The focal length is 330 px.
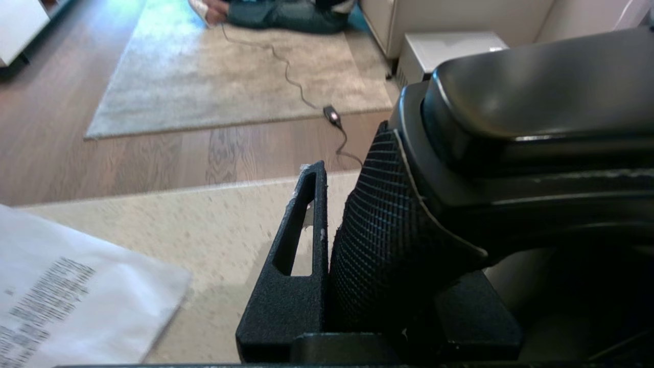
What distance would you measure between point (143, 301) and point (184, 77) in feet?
6.425

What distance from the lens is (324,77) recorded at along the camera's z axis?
1887mm

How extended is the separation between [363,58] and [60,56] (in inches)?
74.38

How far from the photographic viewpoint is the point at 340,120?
163.7 centimetres

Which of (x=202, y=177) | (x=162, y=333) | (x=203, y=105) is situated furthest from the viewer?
(x=203, y=105)

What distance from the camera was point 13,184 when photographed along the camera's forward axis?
136.9cm

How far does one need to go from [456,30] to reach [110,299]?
1.880 m

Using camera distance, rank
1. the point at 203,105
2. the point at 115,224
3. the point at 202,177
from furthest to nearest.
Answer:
1. the point at 203,105
2. the point at 202,177
3. the point at 115,224

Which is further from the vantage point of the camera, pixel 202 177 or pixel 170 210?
pixel 202 177

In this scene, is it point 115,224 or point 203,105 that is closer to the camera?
point 115,224

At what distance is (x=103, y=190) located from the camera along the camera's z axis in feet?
4.426

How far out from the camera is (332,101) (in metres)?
1.744

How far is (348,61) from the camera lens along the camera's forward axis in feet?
6.600

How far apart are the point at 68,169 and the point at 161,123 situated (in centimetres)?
44.0

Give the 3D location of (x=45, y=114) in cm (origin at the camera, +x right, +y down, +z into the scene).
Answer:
(-144.2, -38.2, 167.8)

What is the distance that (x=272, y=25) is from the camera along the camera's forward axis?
2.267 m

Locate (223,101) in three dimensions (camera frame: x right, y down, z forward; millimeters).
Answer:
(-550, -459, 1742)

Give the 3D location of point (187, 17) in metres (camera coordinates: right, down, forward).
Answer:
(-1.032, -1.259, 2.412)

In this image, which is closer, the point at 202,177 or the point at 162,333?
the point at 162,333

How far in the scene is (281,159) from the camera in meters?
1.471

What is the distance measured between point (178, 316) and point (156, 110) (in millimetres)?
1744

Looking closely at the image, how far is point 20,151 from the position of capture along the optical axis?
1500 millimetres

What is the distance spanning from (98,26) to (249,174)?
1.921m
